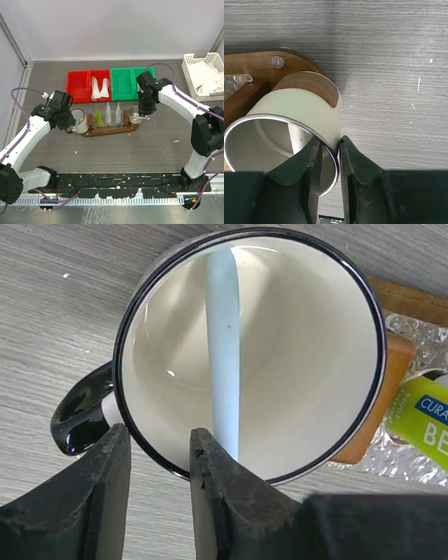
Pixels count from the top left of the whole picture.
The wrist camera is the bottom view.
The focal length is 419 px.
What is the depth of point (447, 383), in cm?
18.8
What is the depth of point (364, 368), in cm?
14.5
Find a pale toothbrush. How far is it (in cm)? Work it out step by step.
Pixel: (222, 343)
Edge pixels: (208, 355), (240, 355)
Size in pixels = 240 - 208 = 32 px
Real size: about 1.1 cm
Distance from the camera = focal length * real size / size in pixels = 419 * 1.1 / 32 = 14.4 cm
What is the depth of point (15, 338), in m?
0.24
